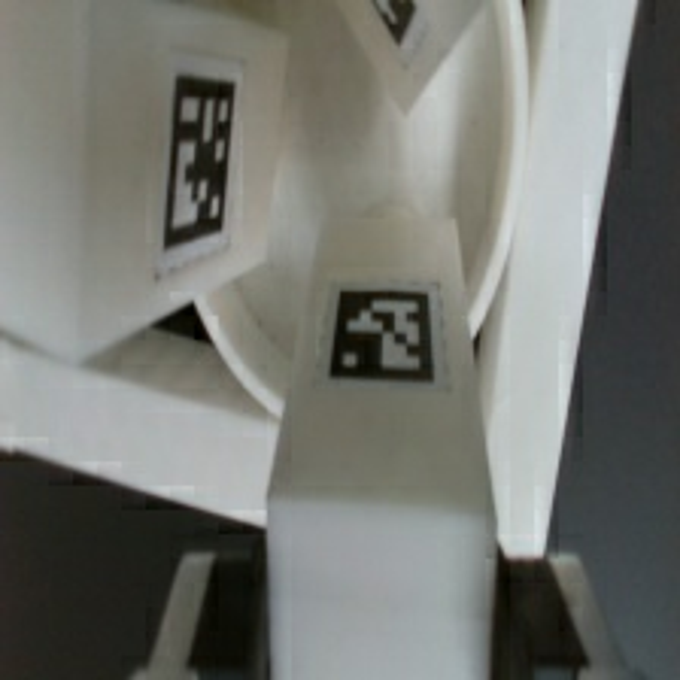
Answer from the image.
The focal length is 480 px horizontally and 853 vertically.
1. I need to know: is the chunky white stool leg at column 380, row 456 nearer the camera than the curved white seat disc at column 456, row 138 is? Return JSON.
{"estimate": true}
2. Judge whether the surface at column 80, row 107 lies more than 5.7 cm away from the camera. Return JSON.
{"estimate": true}
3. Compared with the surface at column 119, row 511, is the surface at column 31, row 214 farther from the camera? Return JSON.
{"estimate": false}
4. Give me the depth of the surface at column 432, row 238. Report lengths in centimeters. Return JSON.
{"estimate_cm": 11}
